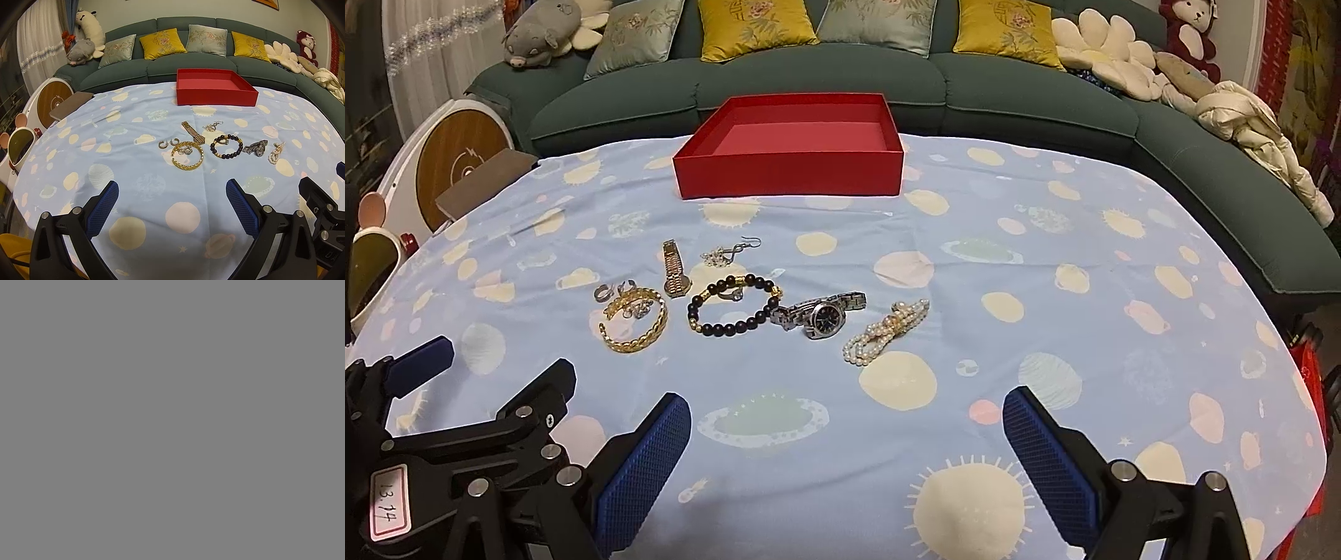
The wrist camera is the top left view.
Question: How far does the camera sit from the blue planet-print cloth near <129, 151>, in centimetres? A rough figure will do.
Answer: 25 cm

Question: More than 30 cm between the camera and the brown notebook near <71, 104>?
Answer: yes

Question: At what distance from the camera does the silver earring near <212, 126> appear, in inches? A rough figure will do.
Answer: 11 in

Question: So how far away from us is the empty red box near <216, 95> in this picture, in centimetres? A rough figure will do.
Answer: 33 cm

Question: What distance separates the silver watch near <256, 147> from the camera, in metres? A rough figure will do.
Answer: 0.22 m

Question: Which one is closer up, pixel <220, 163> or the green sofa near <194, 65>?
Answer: pixel <220, 163>

